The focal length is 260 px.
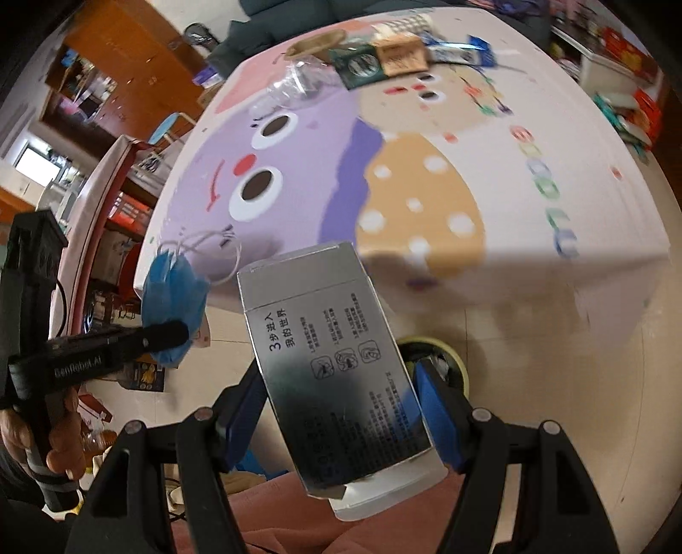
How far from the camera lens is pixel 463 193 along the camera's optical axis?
167 millimetres

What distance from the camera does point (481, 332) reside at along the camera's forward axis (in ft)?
2.34

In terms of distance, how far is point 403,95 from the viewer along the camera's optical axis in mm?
218

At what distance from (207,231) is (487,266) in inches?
10.88

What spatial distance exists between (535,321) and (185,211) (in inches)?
36.04

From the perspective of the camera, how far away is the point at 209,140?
33.7 centimetres

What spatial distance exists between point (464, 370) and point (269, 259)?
19.87 inches

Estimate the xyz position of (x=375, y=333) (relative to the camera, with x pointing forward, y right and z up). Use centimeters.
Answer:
(11.5, 1.4, -1.8)

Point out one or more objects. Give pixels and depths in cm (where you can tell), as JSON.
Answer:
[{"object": "clear bottle", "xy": [303, 83]}, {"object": "bin", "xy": [448, 354]}, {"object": "silver carton", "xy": [337, 358], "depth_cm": 10.9}, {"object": "blue wrapper", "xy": [463, 47]}]

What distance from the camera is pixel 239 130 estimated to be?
0.31 m

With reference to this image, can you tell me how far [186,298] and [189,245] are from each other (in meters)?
0.12

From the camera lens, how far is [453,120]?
188 mm

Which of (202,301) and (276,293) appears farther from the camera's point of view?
(202,301)

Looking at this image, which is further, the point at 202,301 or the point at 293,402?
the point at 202,301

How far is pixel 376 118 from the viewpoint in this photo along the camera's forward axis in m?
0.22

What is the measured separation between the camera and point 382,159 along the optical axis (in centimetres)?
20.0

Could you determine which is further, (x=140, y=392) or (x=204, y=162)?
(x=140, y=392)

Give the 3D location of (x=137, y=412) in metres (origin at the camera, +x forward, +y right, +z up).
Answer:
(1.179, -1.350, -0.781)
